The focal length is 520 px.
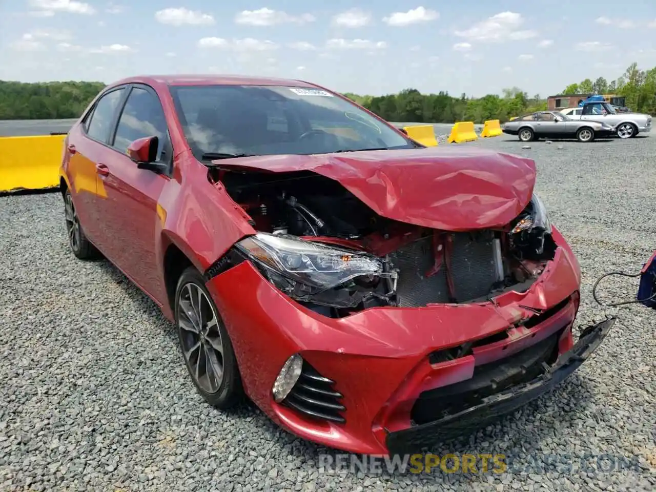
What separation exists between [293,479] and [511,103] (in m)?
71.4

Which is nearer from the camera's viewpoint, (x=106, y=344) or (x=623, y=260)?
(x=106, y=344)

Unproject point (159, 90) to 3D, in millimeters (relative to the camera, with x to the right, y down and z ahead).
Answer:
(-1099, -1012, 3363)

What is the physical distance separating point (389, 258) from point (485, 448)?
97cm

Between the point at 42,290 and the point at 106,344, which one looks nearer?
the point at 106,344

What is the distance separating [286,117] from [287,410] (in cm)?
200

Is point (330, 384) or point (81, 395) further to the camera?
point (81, 395)

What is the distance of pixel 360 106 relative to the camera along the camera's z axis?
405 cm

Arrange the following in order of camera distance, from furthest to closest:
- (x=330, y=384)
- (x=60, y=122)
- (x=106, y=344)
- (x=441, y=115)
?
(x=441, y=115) > (x=60, y=122) > (x=106, y=344) > (x=330, y=384)

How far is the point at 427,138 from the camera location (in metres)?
17.0

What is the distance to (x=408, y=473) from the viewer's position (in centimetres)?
219

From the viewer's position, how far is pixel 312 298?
6.74 feet

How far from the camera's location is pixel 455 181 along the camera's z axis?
2365mm

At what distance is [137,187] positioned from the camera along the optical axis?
3127mm

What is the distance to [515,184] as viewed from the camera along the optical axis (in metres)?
2.47

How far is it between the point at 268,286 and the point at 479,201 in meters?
1.02

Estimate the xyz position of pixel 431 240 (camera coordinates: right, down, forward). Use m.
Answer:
(0.48, -0.02, 2.37)

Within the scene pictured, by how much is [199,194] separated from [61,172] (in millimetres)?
3257

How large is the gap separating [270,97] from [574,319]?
2354 mm

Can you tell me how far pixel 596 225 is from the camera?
6191 millimetres

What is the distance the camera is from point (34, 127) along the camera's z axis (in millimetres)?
22750

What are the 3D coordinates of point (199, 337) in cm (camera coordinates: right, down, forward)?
(-67, 47, 266)

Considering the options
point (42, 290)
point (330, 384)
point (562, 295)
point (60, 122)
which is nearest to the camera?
point (330, 384)
